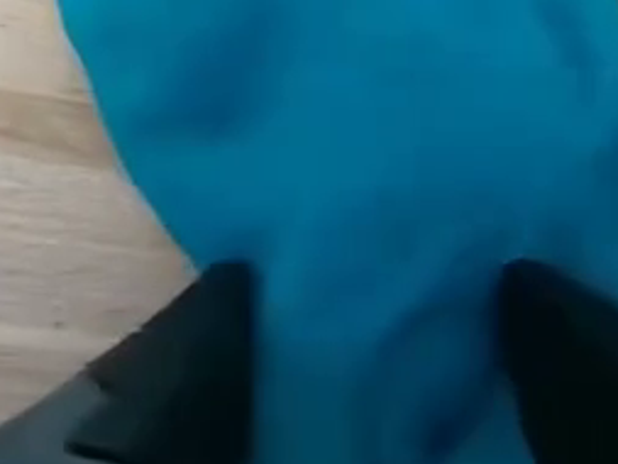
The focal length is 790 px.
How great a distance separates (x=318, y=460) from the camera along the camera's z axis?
0.340 ft

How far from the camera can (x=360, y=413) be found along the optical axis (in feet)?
0.341

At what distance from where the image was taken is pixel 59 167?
0.114 metres

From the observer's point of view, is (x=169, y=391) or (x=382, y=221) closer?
(x=169, y=391)

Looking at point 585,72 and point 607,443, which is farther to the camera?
point 585,72

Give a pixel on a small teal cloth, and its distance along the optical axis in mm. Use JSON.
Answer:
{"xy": [348, 59], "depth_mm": 107}

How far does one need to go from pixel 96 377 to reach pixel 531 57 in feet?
0.232

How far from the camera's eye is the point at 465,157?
10.6 cm

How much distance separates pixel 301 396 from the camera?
0.340 feet

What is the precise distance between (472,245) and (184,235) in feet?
0.127

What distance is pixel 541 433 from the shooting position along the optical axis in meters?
0.095

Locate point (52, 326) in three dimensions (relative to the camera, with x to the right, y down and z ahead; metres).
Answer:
(-0.036, 0.013, 0.113)

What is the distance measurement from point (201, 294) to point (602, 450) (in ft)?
0.152

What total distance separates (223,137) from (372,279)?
2.8 cm

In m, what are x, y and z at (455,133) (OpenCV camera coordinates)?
(0.020, -0.013, 0.106)

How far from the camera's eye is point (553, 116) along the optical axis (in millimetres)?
106

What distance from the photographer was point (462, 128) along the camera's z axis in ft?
0.348
